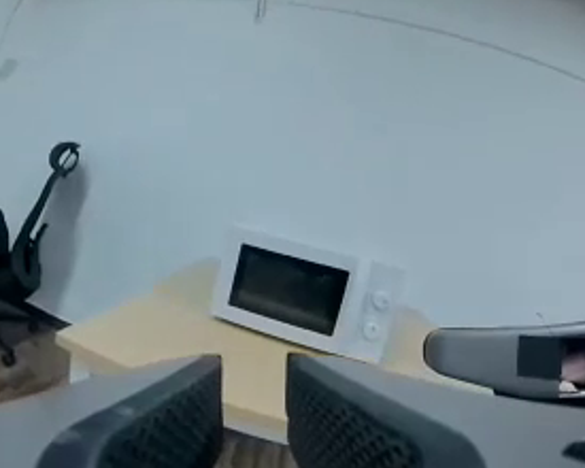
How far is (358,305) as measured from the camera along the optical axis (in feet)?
2.549

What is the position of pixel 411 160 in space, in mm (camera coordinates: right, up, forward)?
(614, 366, 1595)

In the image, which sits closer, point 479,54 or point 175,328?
point 175,328

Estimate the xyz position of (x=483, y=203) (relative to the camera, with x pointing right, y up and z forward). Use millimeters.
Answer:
(1007, 145, 1593)

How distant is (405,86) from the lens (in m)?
1.570

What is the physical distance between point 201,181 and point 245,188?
24.4 centimetres

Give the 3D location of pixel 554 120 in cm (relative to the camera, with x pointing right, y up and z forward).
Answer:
(152.9, 61.2, 155.6)

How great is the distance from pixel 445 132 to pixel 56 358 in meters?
2.425

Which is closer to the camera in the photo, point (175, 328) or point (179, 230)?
point (175, 328)

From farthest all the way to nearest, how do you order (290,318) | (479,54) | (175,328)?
(479,54)
(290,318)
(175,328)

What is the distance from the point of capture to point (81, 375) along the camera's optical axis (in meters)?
0.564

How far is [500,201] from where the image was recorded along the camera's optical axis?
1.588 metres

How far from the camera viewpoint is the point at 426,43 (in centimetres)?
154.7

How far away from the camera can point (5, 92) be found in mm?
1595

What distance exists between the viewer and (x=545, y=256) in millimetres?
1591

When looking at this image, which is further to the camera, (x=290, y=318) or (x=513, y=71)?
(x=513, y=71)

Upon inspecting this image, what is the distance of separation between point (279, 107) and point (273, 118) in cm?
6.6

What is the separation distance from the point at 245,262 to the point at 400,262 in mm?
1054

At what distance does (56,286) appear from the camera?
172.3cm

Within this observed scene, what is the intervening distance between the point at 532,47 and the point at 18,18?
3.477 m

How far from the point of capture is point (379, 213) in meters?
1.619

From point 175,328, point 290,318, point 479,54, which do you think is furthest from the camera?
point 479,54

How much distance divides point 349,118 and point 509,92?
3.101ft
